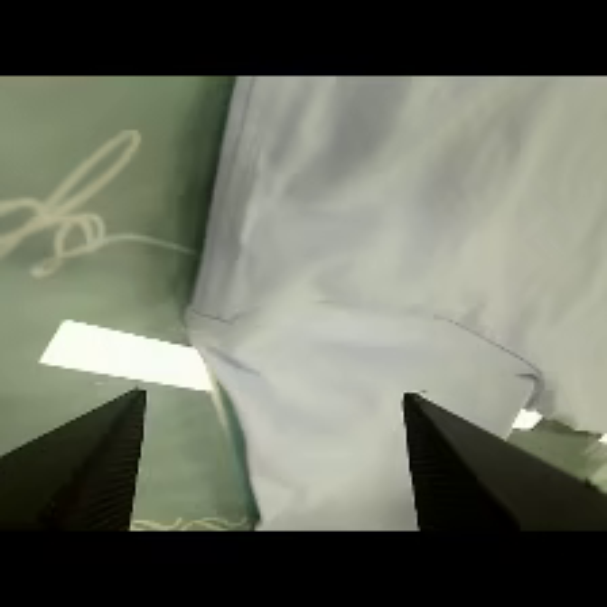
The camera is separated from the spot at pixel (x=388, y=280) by 240 mm.
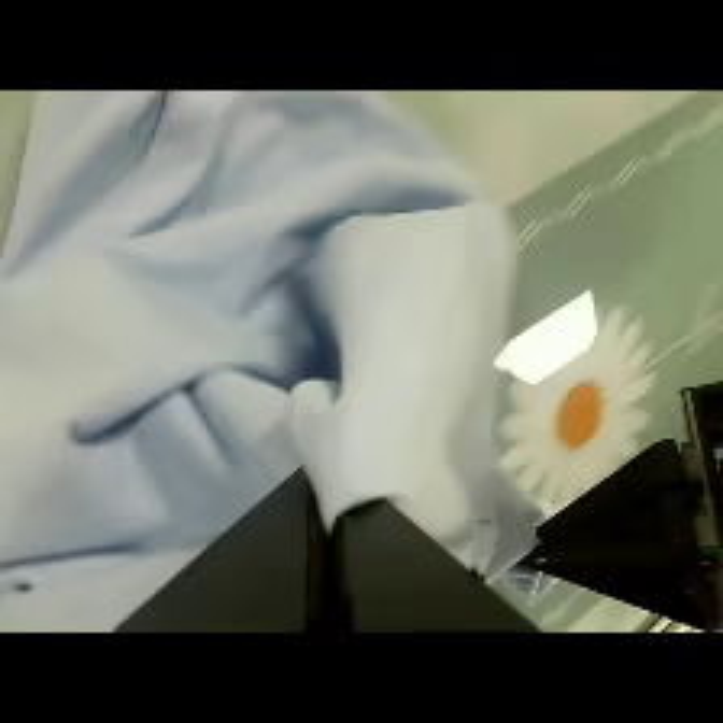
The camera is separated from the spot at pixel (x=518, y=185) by 370 mm.
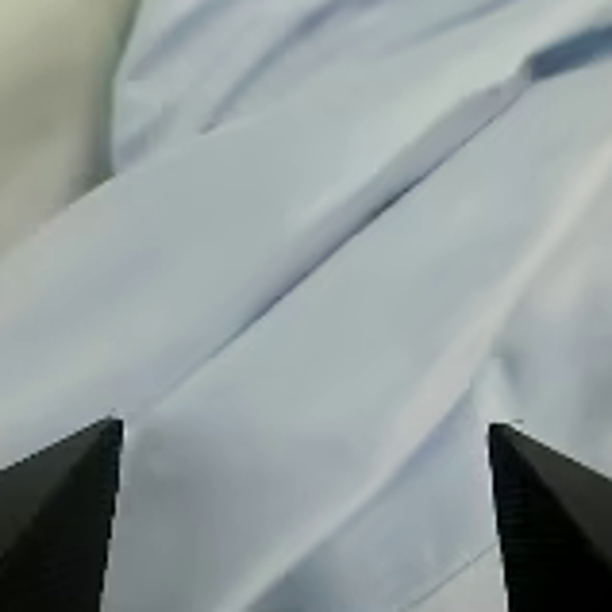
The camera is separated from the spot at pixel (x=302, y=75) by 265 mm.
